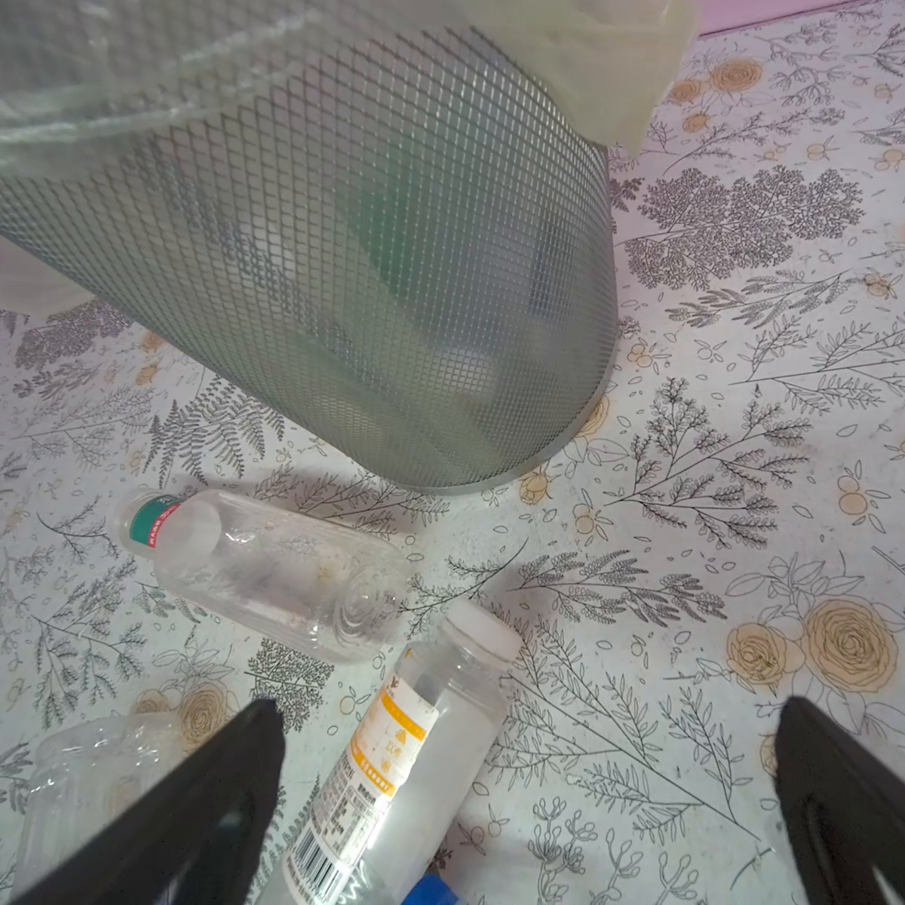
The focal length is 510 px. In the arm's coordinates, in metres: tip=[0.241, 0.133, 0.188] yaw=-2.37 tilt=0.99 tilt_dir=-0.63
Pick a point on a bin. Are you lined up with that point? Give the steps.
Bin: at (322, 275)
Going straight down, the gripper lands at: (623, 740)
Offset right in the picture: about -0.061 m
Offset up in the picture: about 0.112 m
Picture right, in the arm's axes = (cos(yaw), sin(yaw)) = (cos(-2.37), sin(-2.37)) = (-0.717, -0.697)
Picture up, in the arm's axes = (-sin(yaw), cos(yaw)) = (0.697, -0.717)
Move = offset right * picture right + offset up * picture up = -0.061 * (-0.717, -0.697) + 0.112 * (0.697, -0.717) = (0.122, -0.038) m
New position = tip + move = (0.241, 0.133) + (0.122, -0.038) = (0.363, 0.095) m
Length of the move = sqrt(0.122^2 + (-0.038)^2) = 0.128 m
Lined up (within 0.02 m)? 0.128 >= 0.02, so no
